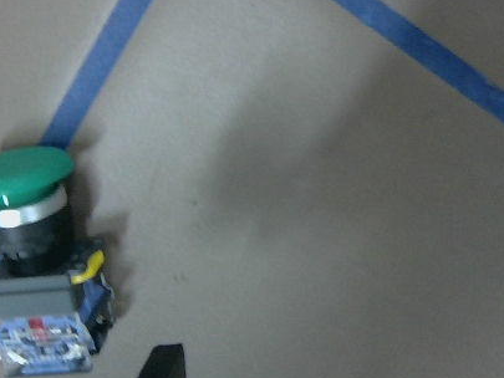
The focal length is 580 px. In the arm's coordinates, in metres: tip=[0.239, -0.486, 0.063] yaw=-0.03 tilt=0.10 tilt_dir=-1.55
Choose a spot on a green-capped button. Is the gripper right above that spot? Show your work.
Green-capped button: pixel (14, 177)
Going straight down, the gripper lands at: (343, 251)
Error right in the picture ~ -0.111 m
Error up in the picture ~ 0.043 m
Picture right, in the arm's axes = (cos(yaw), sin(yaw)) = (cos(-0.03), sin(-0.03)) = (1.000, -0.030)
Picture up, in the arm's axes = (-sin(yaw), cos(yaw)) = (0.030, 1.000)
Move = error right * picture right + error up * picture up = -0.111 * (1.000, -0.030) + 0.043 * (0.030, 1.000) = (-0.110, 0.046) m
Target = tip + move = (0.239, -0.486) + (-0.110, 0.046) = (0.129, -0.440) m
Length of the move = sqrt((-0.110)**2 + 0.046**2) = 0.119 m
Lined up (within 0.02 m)? 0.119 >= 0.02, so no
